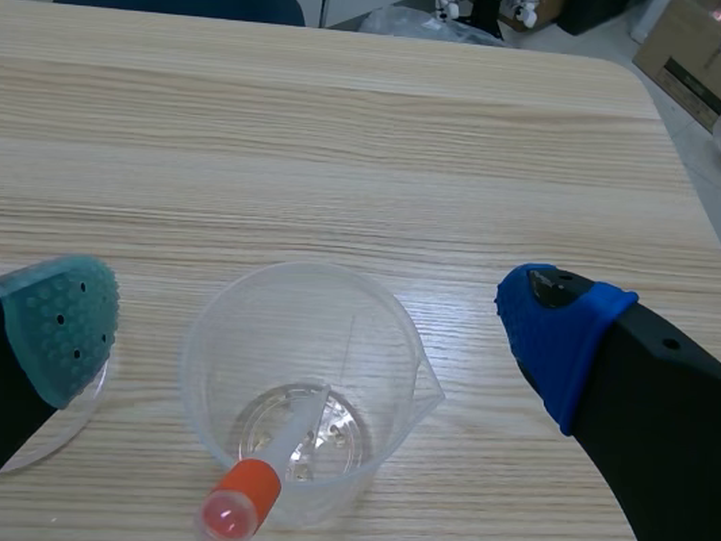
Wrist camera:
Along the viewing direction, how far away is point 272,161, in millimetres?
Point 272,161 sits about 340 millimetres away.
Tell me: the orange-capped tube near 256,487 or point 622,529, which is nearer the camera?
That's the orange-capped tube near 256,487.
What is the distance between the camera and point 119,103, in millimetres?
That's 353 millimetres.
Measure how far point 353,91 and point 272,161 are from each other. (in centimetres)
Looks like 9.3 centimetres.
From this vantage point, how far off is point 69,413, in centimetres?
Depth: 23.7 centimetres.
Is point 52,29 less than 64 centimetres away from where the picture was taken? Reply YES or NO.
YES
